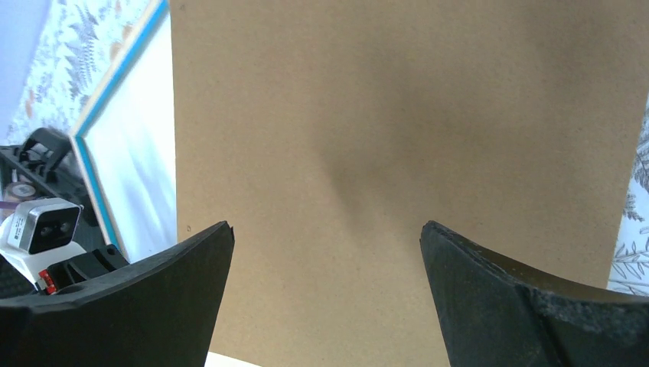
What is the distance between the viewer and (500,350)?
0.266ft

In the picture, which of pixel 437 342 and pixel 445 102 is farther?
pixel 437 342

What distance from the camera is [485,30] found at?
0.613 feet

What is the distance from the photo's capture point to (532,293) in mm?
70

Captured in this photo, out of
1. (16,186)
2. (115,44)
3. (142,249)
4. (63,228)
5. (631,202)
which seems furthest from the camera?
(16,186)

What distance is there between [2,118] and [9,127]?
0.04 meters

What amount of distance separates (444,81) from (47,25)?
649 millimetres

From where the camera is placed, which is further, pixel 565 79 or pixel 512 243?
pixel 512 243

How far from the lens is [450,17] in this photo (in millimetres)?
195

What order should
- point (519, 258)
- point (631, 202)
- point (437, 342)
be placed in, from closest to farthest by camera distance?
point (631, 202)
point (519, 258)
point (437, 342)

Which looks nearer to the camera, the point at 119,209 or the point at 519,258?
the point at 519,258

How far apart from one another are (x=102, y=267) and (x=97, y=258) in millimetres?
15

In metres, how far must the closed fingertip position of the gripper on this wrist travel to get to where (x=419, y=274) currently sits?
0.11

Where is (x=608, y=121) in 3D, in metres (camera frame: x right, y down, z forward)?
(0.140, -0.033, 0.163)

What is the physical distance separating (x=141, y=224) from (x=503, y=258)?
1.546 ft

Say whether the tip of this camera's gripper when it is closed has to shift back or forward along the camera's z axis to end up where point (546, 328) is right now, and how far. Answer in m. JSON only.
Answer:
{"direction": "back", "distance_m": 0.086}

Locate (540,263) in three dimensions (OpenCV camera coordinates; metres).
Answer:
(0.123, 0.044, 0.190)

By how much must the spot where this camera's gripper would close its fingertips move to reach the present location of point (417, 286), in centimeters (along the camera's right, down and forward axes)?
(6.2, 4.9, 7.6)

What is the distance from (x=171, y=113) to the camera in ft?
1.21

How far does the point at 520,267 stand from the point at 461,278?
18 millimetres

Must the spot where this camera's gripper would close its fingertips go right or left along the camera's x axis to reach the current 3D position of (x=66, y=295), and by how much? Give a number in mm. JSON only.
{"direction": "left", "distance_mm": 54}

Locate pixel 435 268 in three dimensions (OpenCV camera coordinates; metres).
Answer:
(0.042, 0.032, 0.129)

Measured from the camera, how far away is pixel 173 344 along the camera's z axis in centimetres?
9.3

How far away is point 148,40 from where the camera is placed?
370mm

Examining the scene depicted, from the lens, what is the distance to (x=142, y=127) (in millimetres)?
410

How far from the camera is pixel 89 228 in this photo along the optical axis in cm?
49.9

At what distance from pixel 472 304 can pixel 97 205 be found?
21.46 inches
